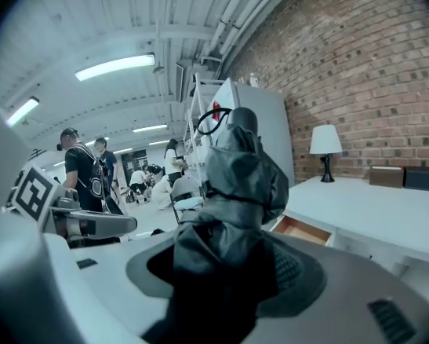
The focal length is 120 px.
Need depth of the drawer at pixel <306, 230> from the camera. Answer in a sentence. The distance between the camera and the drawer at pixel <306, 230> comes out to 49.0cm.
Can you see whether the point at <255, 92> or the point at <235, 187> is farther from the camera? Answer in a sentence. Of the point at <255, 92> and the point at <235, 187>, the more distant from the viewpoint is the point at <255, 92>.
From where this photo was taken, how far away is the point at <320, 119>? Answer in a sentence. By my estimate, the point at <320, 119> is 64.4cm from the camera.
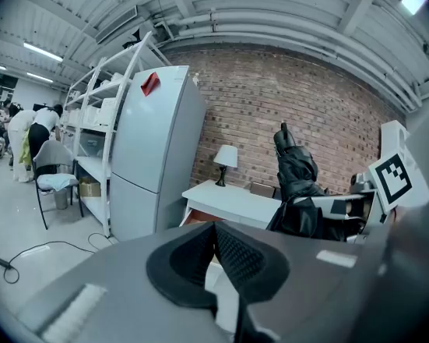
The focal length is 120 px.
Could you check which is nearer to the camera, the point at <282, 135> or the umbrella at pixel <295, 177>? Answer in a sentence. Comparing how far the point at <282, 135> and the umbrella at pixel <295, 177> are from the camera, the nearer is the umbrella at pixel <295, 177>.
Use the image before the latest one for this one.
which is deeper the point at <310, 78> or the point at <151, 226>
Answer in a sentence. Between the point at <310, 78> and the point at <151, 226>, the greater distance from the camera belongs to the point at <151, 226>.
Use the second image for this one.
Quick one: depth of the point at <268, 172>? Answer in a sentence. The range from the camera to the point at <268, 172> is 110.3cm.
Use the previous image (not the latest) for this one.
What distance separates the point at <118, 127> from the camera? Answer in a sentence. The range from the camera to the point at <118, 127> is 351.1cm.
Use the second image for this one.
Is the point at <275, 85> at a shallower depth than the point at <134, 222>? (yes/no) No
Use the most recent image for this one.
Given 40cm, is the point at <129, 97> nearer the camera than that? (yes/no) No
